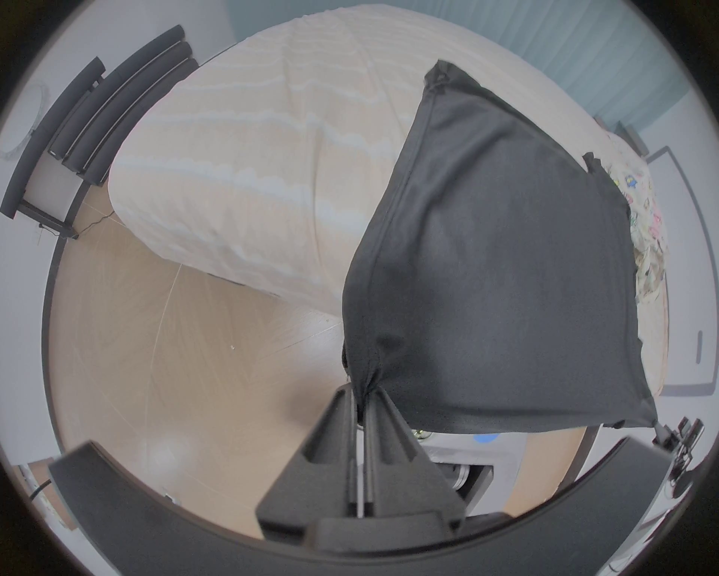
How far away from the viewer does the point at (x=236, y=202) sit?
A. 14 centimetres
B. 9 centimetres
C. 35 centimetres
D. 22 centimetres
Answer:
A
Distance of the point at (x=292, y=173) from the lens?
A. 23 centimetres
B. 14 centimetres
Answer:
B
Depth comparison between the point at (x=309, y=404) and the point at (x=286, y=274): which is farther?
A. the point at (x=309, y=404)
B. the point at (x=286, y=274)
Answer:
A
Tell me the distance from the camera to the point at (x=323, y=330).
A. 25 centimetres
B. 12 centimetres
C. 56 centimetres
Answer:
C
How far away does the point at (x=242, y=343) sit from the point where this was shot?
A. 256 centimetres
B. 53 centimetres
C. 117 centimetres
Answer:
B
